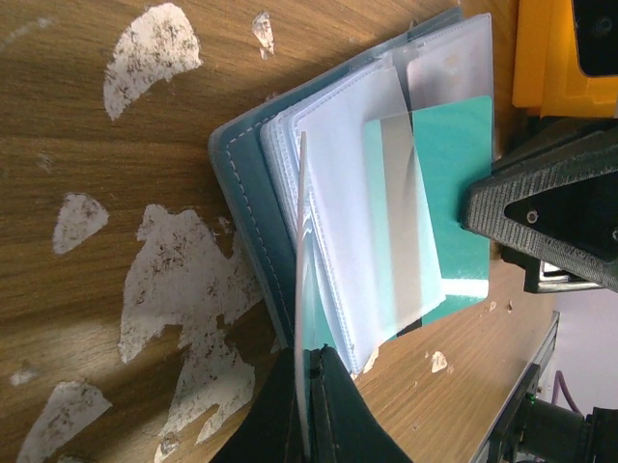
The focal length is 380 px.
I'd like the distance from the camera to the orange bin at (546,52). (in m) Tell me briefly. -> The distance from the camera to the orange bin at (546,52) is 0.227 m.
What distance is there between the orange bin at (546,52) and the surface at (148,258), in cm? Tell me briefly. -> From the orange bin at (546,52) to the surface at (148,258) it is 25.8 cm.
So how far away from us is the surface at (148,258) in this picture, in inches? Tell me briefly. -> The camera is separated from the surface at (148,258) by 3.2 in.
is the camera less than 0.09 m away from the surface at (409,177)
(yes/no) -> No.
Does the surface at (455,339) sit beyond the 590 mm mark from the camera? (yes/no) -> No.
